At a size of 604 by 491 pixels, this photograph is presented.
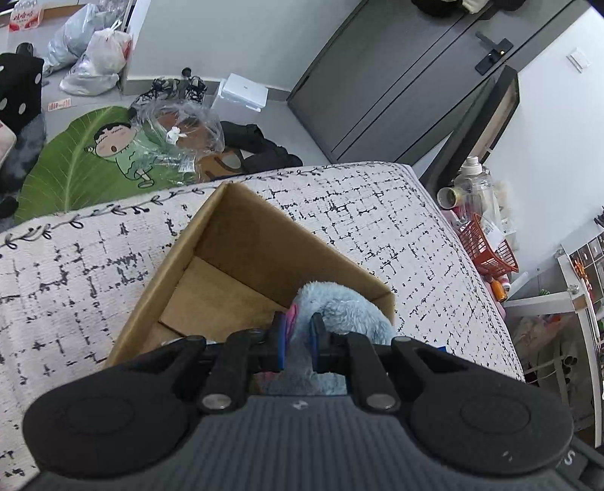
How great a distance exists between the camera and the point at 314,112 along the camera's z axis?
53.44 inches

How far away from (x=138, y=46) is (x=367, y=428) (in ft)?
3.924

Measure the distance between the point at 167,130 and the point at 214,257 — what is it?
32.23 inches

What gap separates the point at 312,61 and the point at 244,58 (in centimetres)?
40.5

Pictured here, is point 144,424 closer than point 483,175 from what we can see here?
Yes

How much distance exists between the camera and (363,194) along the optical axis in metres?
0.420

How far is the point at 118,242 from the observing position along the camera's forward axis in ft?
0.646

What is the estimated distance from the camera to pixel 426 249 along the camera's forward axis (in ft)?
1.487

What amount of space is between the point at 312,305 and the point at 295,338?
2.0 centimetres

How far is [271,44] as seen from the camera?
102.2 centimetres

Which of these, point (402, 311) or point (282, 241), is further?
point (402, 311)

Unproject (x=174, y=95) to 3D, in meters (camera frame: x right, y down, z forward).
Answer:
(-0.461, -0.578, 0.849)

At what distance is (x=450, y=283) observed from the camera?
447 millimetres

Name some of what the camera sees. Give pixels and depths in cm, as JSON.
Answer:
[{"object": "cardboard box", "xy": [242, 261], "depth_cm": 22.8}, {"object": "bed", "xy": [378, 212], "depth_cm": 42.2}, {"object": "blue plush toy", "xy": [342, 308], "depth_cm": 15.3}]

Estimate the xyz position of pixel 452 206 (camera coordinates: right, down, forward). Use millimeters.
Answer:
(435, -130, 706)

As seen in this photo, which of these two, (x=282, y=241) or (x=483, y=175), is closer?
(x=282, y=241)

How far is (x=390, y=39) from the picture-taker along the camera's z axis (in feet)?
3.100

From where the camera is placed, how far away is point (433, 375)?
6.6 centimetres
